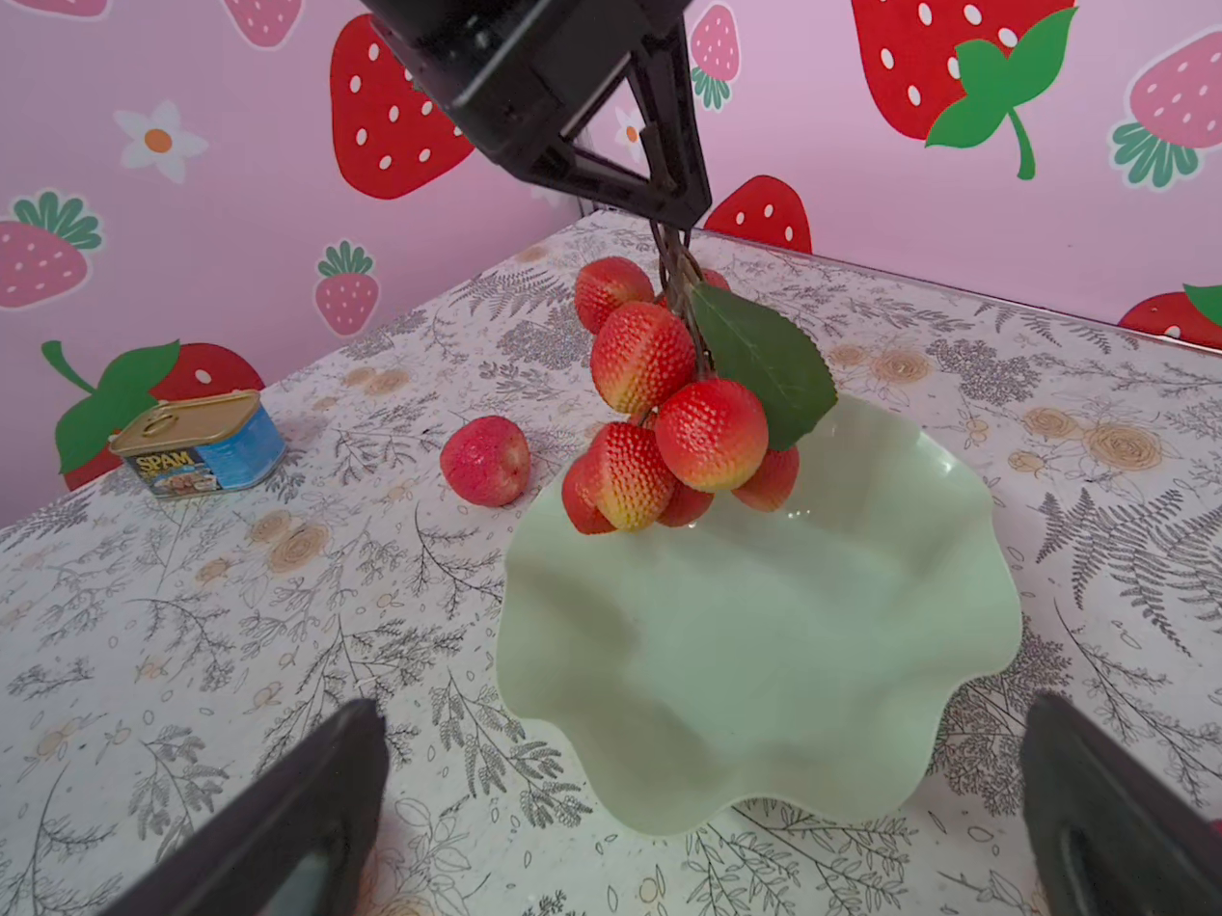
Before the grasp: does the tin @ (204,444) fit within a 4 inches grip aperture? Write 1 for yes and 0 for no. 1
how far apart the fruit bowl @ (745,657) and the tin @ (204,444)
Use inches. Just about 16.6 inches.
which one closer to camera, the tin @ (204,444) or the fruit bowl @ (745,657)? The closer one is the fruit bowl.
